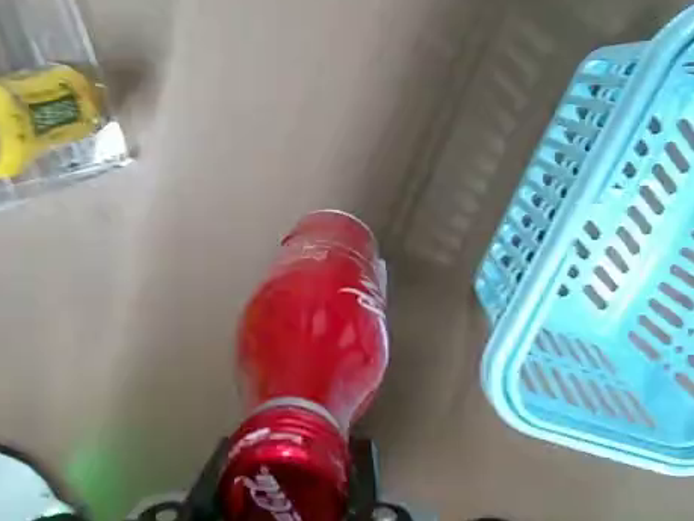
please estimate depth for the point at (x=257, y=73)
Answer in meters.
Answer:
0.511 meters
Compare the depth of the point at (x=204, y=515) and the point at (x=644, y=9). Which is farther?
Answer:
the point at (x=644, y=9)
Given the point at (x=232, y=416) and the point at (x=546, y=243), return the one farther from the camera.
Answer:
the point at (x=232, y=416)
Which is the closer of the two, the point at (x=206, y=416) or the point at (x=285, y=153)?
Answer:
the point at (x=285, y=153)
